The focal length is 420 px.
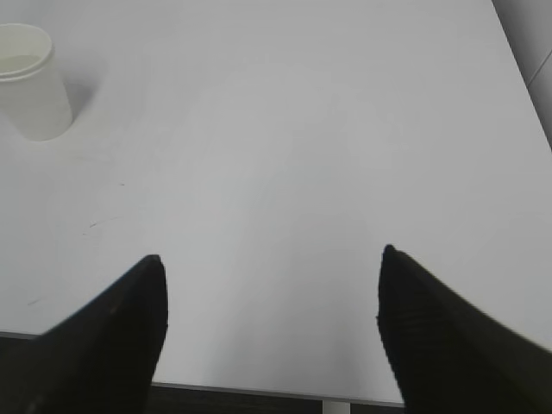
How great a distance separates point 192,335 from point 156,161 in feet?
0.56

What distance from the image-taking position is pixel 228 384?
30.4 centimetres

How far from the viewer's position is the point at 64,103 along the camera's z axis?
408 millimetres

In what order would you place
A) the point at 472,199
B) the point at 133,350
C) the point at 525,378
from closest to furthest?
the point at 525,378, the point at 133,350, the point at 472,199

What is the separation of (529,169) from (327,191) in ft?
0.69

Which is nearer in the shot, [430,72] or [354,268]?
[354,268]

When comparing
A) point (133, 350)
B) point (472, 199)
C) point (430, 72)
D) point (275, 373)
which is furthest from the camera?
point (430, 72)

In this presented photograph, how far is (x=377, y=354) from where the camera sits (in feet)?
1.05

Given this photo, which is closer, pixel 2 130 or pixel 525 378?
pixel 525 378

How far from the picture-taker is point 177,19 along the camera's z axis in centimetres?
52.9

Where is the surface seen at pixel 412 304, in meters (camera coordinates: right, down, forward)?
(0.032, 0.027, 0.102)

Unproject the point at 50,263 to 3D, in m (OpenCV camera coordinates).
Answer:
(-0.184, 0.058, 0.345)

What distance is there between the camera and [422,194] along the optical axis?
40.7 cm

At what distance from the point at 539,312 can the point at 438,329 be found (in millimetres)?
323

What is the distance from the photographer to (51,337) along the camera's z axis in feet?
0.26

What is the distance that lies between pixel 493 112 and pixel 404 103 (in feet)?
0.33

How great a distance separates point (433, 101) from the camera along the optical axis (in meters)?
0.48

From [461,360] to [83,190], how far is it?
1.221 feet

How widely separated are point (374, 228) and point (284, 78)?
0.21 meters

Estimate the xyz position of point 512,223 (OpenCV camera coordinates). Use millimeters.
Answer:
(217, 30, 395)

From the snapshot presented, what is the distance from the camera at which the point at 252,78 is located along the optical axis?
48.1 centimetres

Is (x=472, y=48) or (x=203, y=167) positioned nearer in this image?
(x=203, y=167)

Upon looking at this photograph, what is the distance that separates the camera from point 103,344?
0.08 metres
